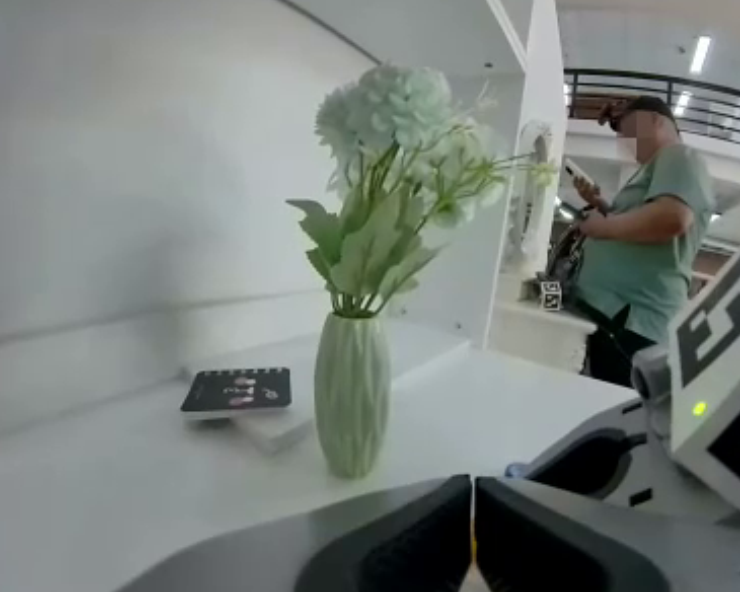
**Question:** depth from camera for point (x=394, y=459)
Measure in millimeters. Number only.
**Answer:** 247

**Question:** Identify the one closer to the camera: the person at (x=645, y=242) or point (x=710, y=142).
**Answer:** person at (x=645, y=242)

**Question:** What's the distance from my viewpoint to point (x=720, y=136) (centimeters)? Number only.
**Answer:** 209.1

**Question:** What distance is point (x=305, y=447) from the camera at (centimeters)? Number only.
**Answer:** 26.1

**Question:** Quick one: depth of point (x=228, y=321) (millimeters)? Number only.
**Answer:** 422

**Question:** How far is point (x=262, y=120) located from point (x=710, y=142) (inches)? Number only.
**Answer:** 189.0

